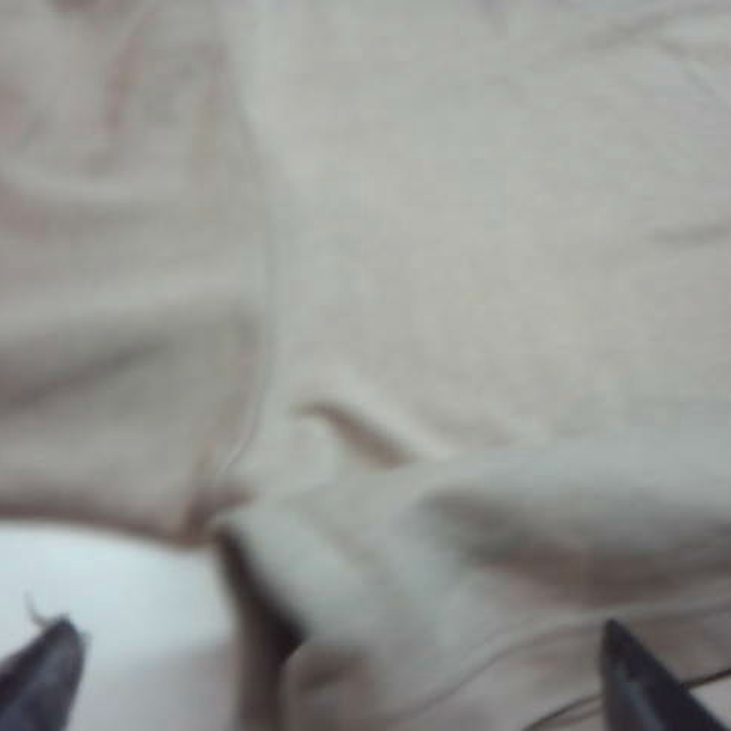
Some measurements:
Someone directly in front of the camera, looking back at it, wants to face the T-shirt at (509, 303). Should they turn right or left?
Answer: left
If the stitched hem at (570, 641) slid a bit rightward in the camera's view, would the room between it and the gripper become smaller or larger?
Answer: larger
